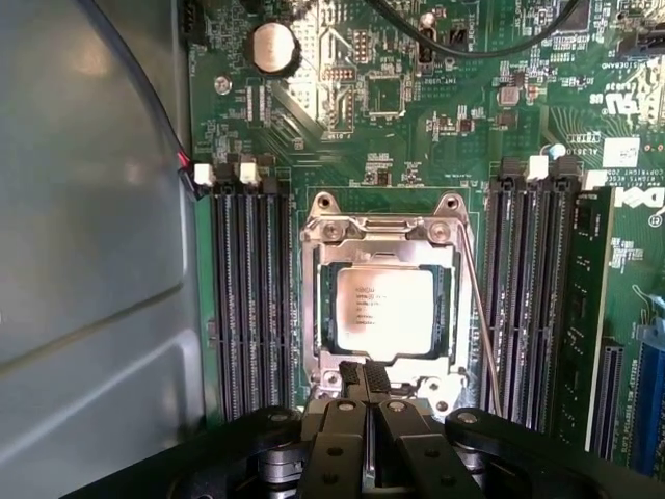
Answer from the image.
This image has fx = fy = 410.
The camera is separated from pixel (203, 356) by 0.207 m.
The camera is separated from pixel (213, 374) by 0.207 m.
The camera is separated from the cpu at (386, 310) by 0.181 m.
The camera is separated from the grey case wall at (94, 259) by 0.134 m.
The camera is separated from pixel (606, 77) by 0.162 m.
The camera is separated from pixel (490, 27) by 0.165 m.
